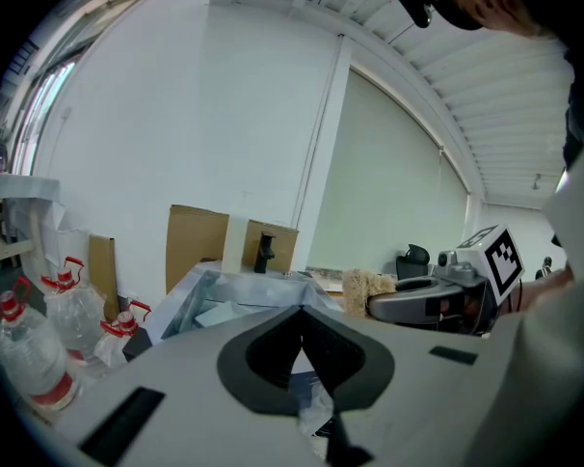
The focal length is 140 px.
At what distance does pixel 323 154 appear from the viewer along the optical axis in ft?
2.333

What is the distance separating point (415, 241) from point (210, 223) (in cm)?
177.1

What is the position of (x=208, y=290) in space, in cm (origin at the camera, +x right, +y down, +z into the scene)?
(-32.3, 22.0, 49.9)

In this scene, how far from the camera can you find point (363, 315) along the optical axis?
0.431 ft

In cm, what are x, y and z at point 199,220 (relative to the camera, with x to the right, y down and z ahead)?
(-41.8, -5.9, 59.3)

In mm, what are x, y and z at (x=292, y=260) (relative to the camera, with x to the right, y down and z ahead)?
(2, 141, 734)

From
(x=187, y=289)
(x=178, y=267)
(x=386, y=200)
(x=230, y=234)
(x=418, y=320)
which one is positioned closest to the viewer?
(x=418, y=320)

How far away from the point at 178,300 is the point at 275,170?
641 mm

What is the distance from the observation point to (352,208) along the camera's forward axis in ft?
3.158

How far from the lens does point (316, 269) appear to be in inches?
37.17

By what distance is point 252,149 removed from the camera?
63.3 cm

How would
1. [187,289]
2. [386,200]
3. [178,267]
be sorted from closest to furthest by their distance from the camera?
1. [187,289]
2. [178,267]
3. [386,200]

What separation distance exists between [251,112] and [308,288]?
0.887 meters

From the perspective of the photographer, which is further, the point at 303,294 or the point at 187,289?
the point at 303,294

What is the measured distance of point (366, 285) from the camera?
13.6 centimetres

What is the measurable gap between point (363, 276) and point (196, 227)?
68.5 cm

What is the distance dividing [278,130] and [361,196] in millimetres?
704

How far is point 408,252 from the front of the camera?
108.9cm

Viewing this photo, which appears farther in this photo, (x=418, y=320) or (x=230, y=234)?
(x=230, y=234)

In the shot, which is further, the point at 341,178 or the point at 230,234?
the point at 341,178

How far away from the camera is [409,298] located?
0.110 metres

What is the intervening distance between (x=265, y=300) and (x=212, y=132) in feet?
2.644

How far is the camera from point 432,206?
1270 millimetres
